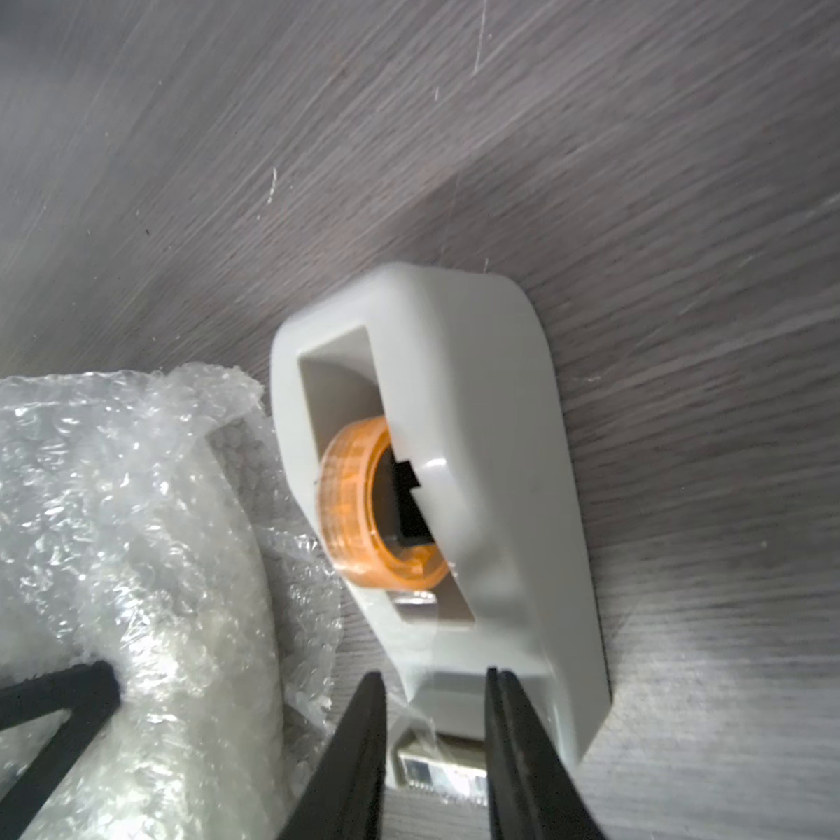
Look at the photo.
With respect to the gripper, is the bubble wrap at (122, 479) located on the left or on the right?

left

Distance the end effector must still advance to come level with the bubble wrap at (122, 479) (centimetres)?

6.5 cm

